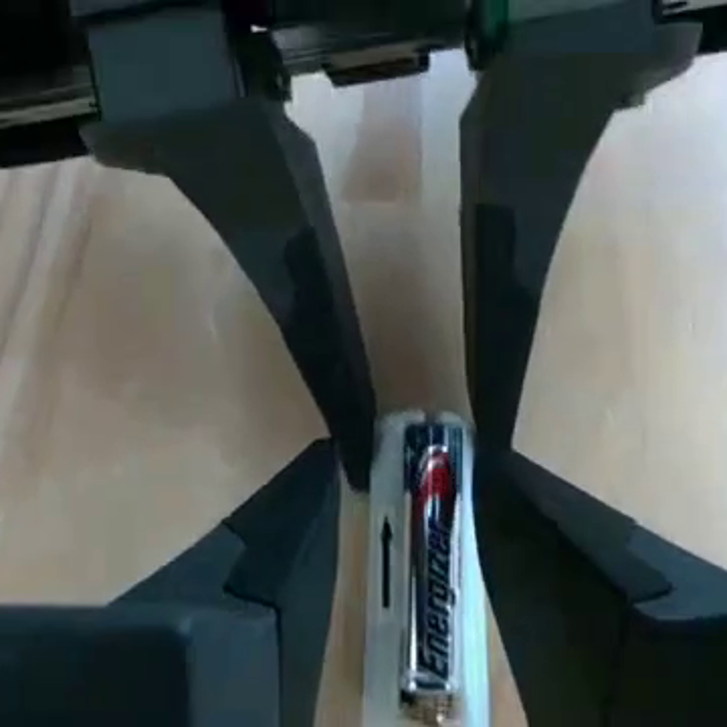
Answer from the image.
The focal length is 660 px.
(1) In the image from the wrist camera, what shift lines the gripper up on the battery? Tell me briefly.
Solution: 0.4cm to the right and 0.0cm up should do it.
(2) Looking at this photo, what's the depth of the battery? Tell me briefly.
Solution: 12.1cm from the camera.
